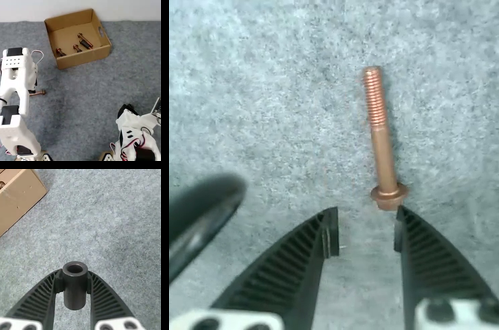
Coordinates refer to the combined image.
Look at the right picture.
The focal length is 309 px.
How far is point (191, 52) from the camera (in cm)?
15.5
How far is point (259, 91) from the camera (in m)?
0.161
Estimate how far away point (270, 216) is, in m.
0.197
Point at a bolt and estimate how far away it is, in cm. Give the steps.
Pixel: (380, 137)
Opposite edges: (379, 67), (390, 210)
Apparent size = √((390 − 379)² + (210 − 67)²) = 143 px
True size ≈ 7.7 cm
Depth = focal length × true size / apparent size = 309 × 7.7 / 143 = 16.6 cm
